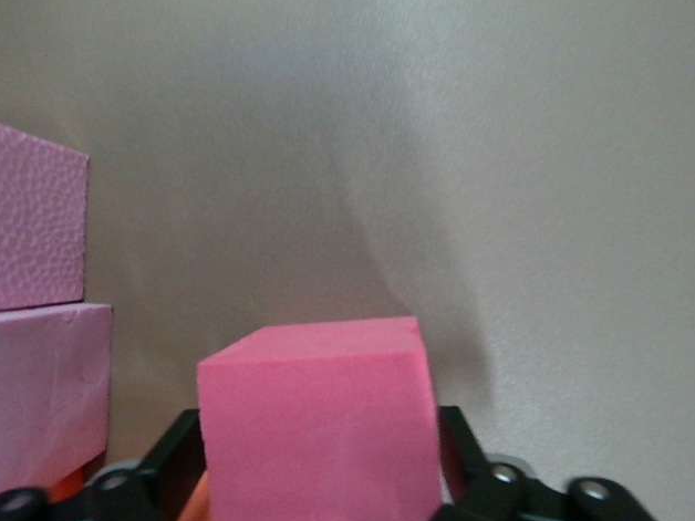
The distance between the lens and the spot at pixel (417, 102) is 16.4 cm.
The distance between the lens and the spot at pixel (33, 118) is 17.9 cm.
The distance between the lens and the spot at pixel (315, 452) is 10.2 cm.
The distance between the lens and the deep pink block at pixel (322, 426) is 10.2 cm.
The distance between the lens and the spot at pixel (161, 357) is 17.2 cm.
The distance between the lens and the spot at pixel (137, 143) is 17.4 cm.
